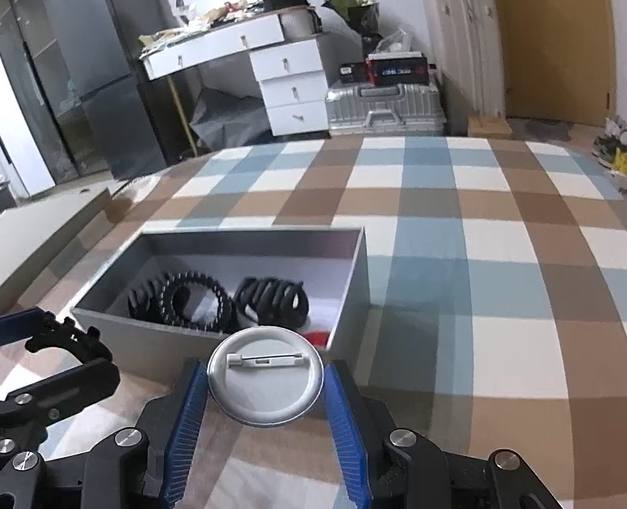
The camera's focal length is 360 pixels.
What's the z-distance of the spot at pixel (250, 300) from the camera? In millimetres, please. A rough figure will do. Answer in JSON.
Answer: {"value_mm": 217}
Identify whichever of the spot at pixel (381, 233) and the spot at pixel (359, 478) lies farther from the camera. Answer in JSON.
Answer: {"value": "spot at pixel (381, 233)"}
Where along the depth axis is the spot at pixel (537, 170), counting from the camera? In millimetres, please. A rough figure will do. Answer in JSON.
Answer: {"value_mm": 386}
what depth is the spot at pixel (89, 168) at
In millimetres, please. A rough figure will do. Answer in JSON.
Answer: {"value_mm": 2289}
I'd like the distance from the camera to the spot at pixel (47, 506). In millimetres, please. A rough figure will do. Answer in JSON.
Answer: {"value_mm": 46}
